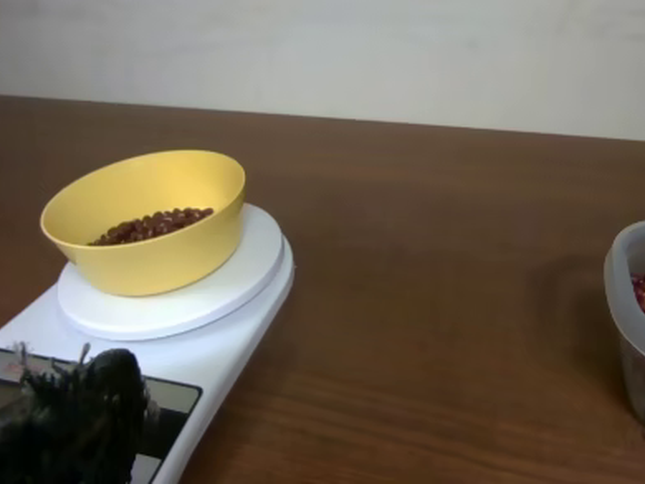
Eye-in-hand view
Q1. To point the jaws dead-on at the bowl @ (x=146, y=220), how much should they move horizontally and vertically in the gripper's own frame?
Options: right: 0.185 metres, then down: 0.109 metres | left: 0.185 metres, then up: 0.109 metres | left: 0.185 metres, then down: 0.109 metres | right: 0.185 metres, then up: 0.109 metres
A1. left: 0.185 metres, then down: 0.109 metres

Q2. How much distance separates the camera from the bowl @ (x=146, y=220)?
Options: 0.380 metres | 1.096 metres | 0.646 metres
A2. 0.380 metres

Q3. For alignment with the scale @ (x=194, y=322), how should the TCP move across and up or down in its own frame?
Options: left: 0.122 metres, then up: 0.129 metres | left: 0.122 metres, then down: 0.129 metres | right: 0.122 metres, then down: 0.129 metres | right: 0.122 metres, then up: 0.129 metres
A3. left: 0.122 metres, then down: 0.129 metres

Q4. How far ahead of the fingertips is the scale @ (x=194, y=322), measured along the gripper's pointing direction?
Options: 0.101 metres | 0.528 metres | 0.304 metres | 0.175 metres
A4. 0.175 metres

